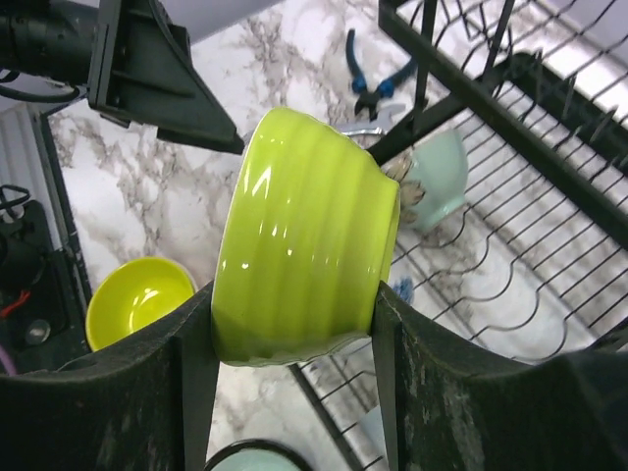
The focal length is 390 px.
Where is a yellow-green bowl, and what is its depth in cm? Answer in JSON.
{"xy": [149, 287], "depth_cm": 43.0}
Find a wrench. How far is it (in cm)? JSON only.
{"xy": [383, 123], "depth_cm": 49.2}
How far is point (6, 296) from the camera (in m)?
0.473
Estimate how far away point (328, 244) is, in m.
0.119
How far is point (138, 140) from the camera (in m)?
0.548
